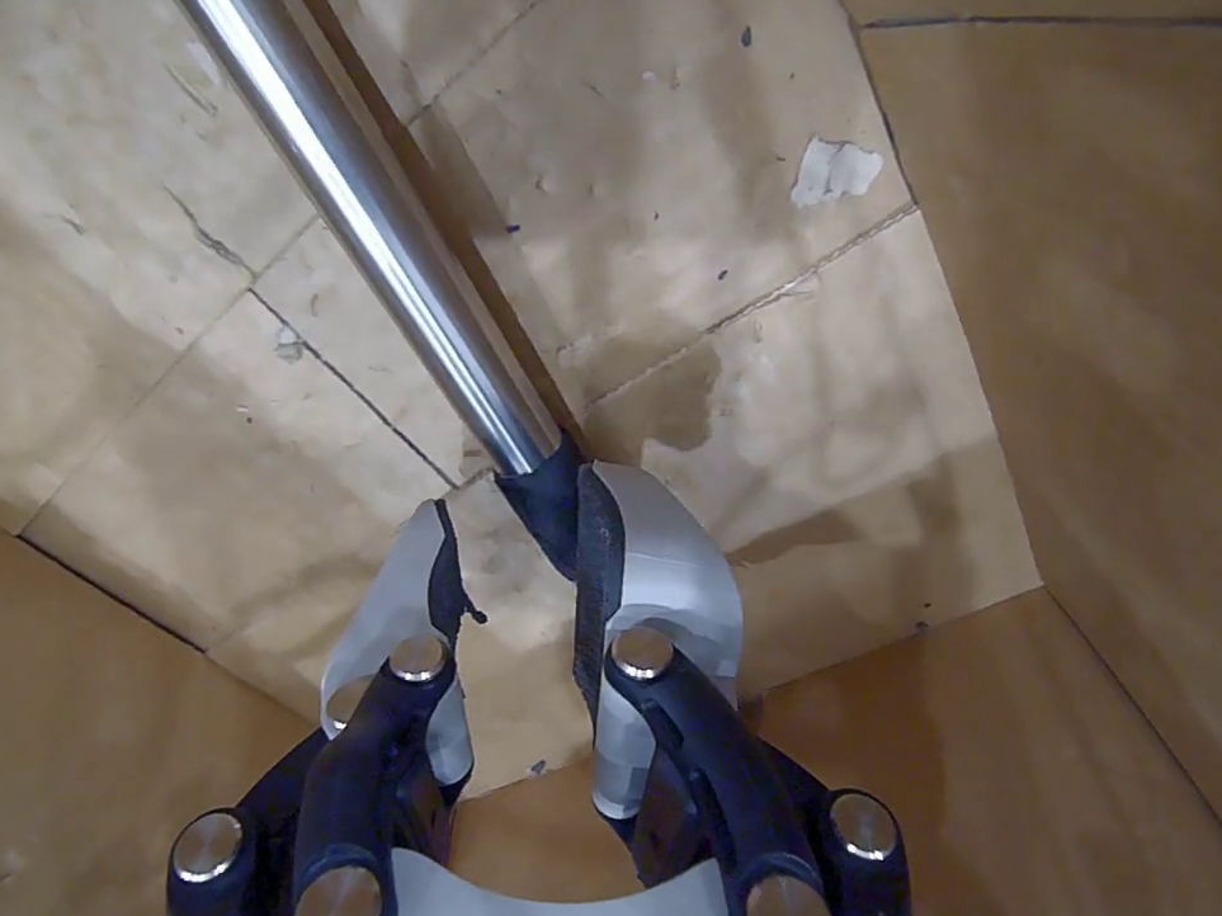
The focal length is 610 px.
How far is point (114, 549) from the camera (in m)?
0.167
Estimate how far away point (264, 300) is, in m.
0.120
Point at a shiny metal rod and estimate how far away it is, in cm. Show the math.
Position in the image: (372, 189)
Edges: (304, 188), (384, 140)
Size in pixels = √((384 - 304)² + (188 - 140)²) = 93 px
Actual size ≈ 1.5 cm
Distance = focal length · actual size / size in pixels = 610 · 1.5 / 93 = 9.8 cm
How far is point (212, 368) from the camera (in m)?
0.130
